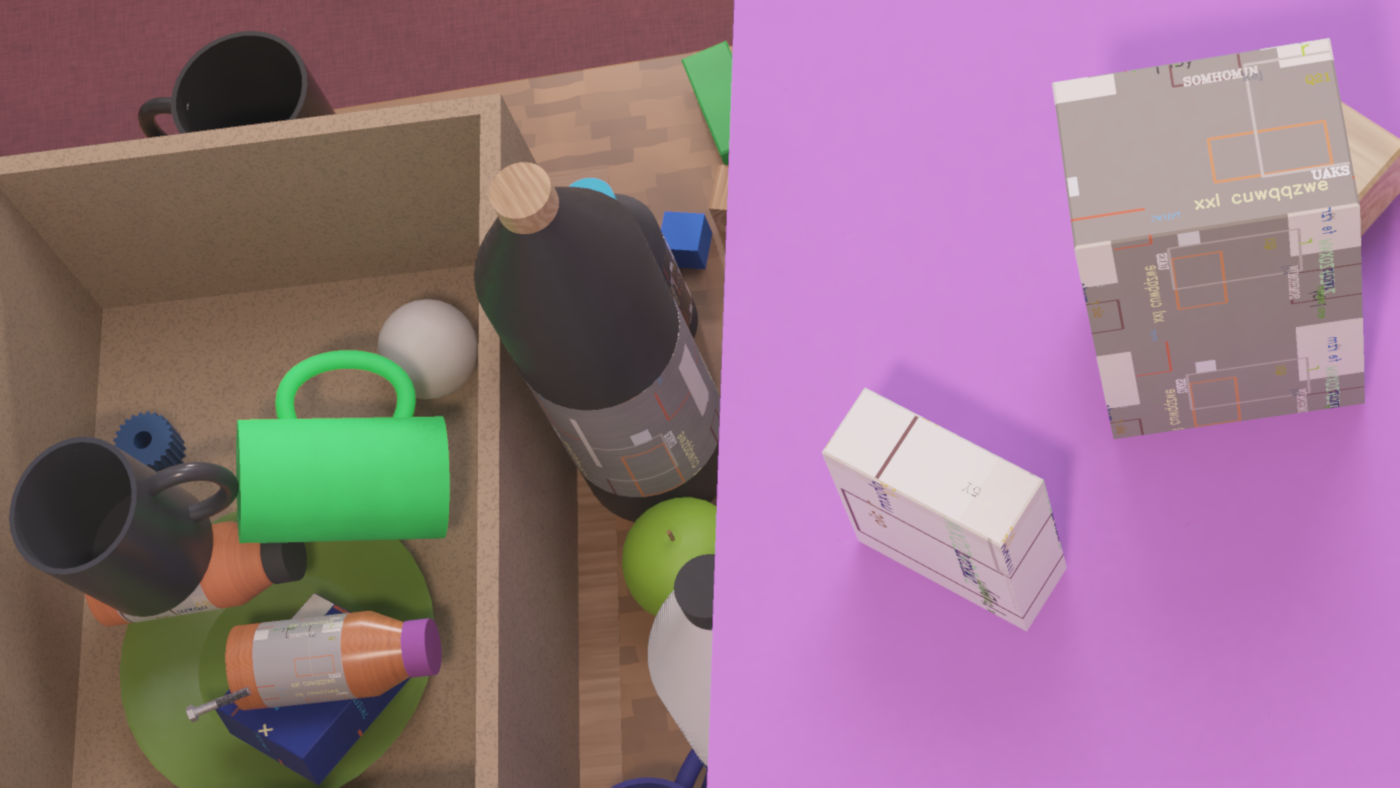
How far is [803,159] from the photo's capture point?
47.04 inches

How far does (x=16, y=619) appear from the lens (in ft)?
5.497

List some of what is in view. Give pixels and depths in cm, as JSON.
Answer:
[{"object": "bolt", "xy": [216, 704], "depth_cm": 163.1}, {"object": "block", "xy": [687, 238], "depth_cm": 177.0}]

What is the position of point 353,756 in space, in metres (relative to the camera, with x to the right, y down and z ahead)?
(-0.187, 0.196, 1.682)

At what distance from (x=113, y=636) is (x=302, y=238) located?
0.820 feet

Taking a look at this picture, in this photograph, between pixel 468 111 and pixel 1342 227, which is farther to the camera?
pixel 468 111

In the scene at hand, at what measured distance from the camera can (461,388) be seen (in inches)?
70.16

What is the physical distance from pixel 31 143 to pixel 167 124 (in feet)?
0.411

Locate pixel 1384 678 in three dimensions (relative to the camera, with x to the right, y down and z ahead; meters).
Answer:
(0.234, 0.097, 1.064)

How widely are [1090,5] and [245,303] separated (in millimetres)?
768

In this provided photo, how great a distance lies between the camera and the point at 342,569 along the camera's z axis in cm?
174.0

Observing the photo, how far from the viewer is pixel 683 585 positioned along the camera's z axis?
4.481 ft

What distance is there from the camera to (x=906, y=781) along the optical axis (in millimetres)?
1083

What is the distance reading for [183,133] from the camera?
1.769 m

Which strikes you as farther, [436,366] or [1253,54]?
[436,366]

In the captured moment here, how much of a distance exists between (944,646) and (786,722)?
0.204 feet

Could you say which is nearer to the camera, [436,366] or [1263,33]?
[1263,33]

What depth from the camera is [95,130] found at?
271.9cm
